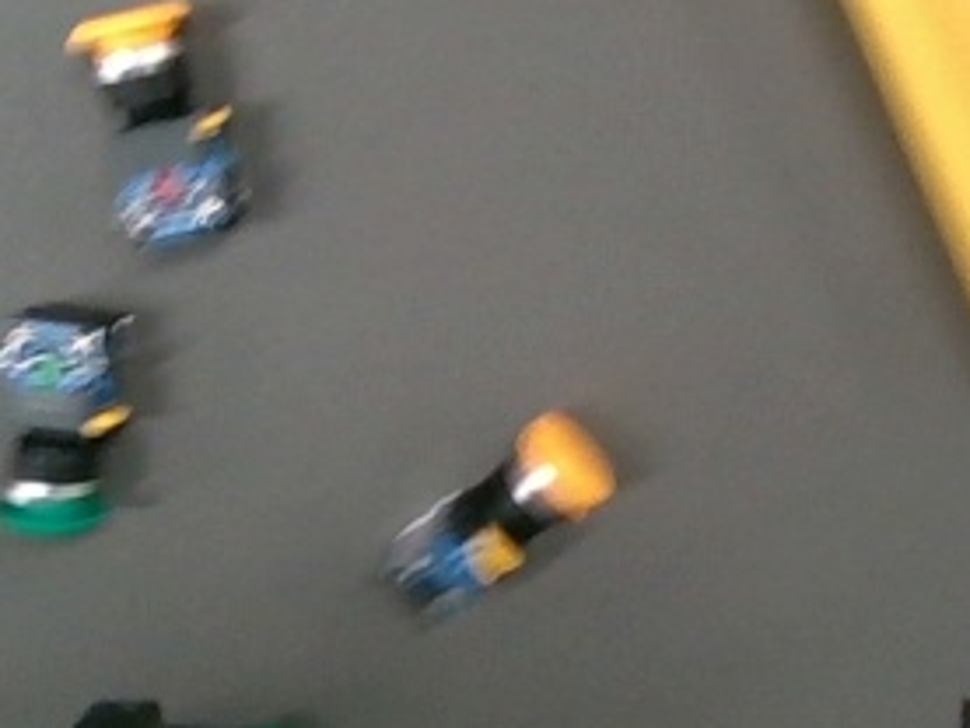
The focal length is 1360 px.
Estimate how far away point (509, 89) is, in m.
0.482
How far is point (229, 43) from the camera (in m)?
0.479
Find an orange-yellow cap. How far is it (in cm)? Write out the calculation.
Pixel: (565, 474)
Edge pixels: (522, 434), (594, 506)
Size in the image = sqrt((594 - 522)**2 + (506 - 434)**2) = 102 px
Actual size ~ 3.6 cm
Distance from the camera = focal length * actual size / size in the image = 1360 * 3.6 / 102 = 48.0 cm
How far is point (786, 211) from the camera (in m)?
0.491
